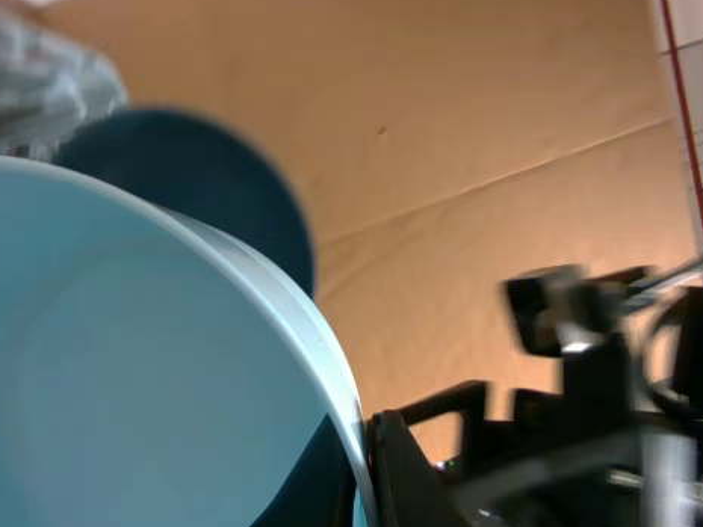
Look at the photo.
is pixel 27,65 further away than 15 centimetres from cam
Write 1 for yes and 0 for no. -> 1
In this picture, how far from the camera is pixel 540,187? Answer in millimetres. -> 701 millimetres
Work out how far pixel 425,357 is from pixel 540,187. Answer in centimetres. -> 30.4 centimetres
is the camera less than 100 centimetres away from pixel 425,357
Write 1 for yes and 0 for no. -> 1
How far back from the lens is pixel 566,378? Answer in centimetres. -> 23.2 centimetres
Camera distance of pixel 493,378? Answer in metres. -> 0.766 metres
